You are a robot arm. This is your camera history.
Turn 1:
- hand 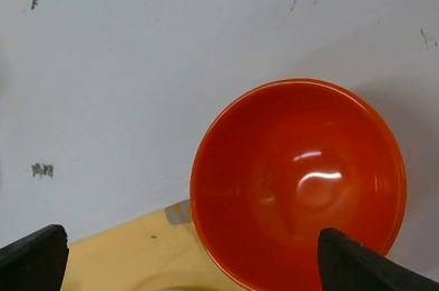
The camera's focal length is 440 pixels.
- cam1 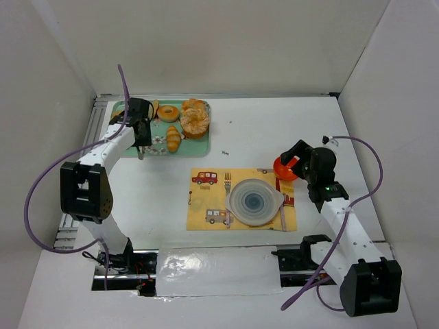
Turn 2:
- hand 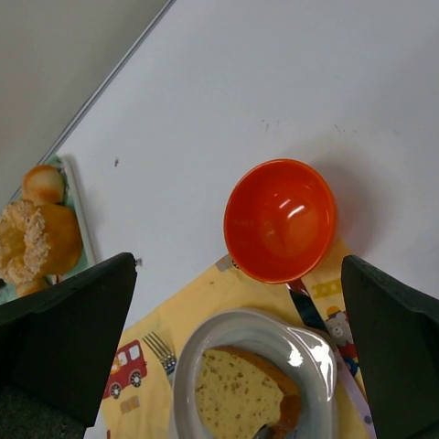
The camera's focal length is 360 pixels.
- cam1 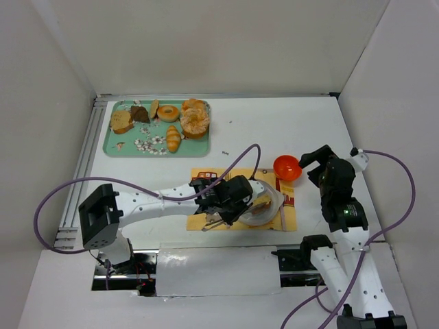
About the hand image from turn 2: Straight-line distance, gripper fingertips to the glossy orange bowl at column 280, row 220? 199 millimeters
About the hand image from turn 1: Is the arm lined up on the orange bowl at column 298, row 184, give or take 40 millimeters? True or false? false
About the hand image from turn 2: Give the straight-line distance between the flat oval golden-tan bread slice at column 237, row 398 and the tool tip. 239 millimeters
